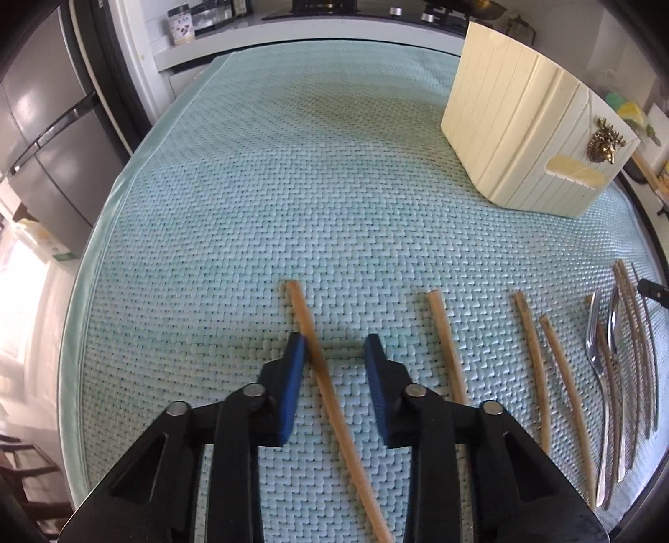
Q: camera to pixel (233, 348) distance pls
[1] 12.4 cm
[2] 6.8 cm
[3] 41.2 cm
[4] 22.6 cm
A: [1] 12.4 cm
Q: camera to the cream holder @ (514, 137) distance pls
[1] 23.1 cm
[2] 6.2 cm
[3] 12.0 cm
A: [3] 12.0 cm
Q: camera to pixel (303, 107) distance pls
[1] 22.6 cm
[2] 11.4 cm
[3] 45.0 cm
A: [1] 22.6 cm
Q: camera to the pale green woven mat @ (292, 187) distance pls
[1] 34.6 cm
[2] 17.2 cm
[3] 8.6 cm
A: [2] 17.2 cm
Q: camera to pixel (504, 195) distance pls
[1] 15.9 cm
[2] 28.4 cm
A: [1] 15.9 cm
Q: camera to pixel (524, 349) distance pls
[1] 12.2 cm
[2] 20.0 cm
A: [1] 12.2 cm
